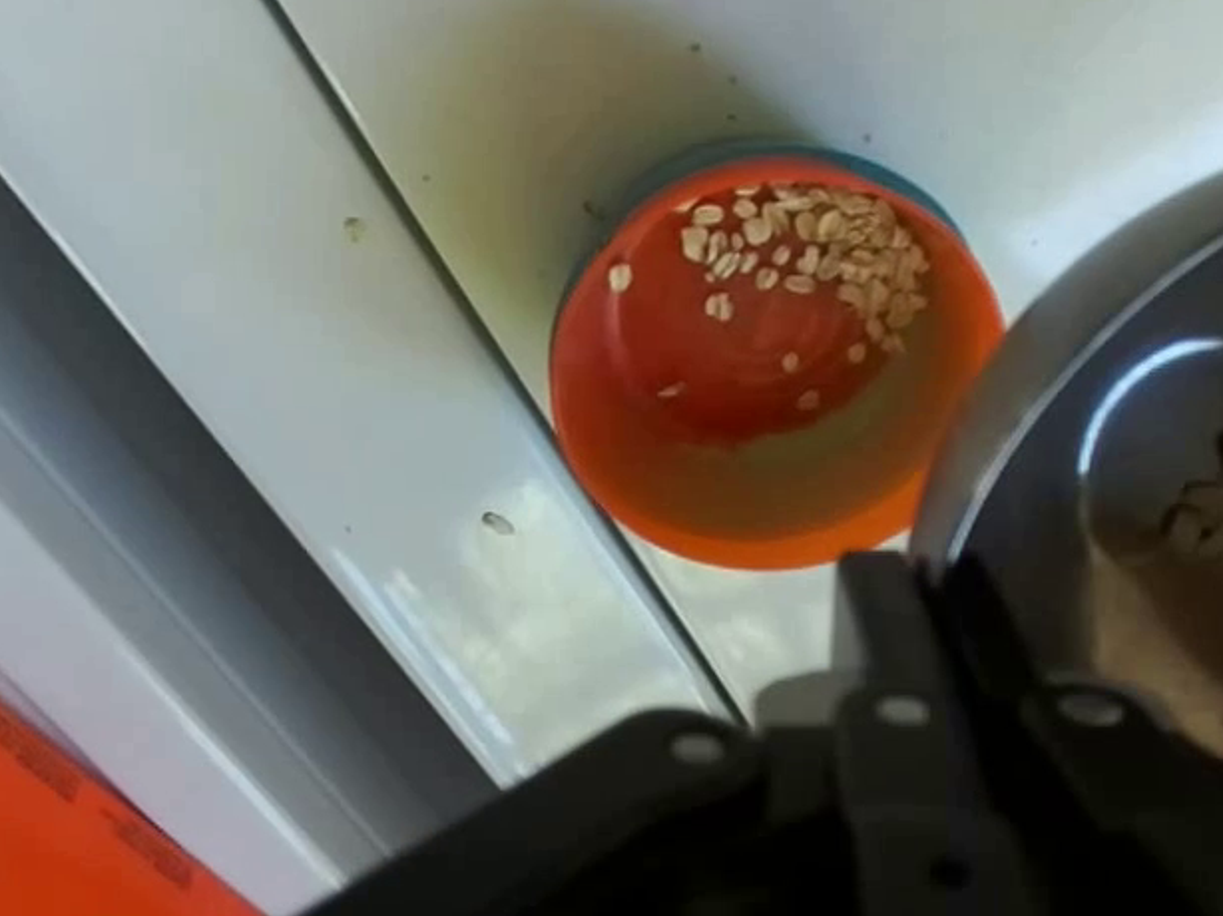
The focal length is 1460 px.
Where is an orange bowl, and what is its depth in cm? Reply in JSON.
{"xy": [755, 474], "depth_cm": 43.5}
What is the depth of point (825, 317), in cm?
41.8
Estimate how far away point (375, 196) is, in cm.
40.7
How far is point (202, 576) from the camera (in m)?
0.530
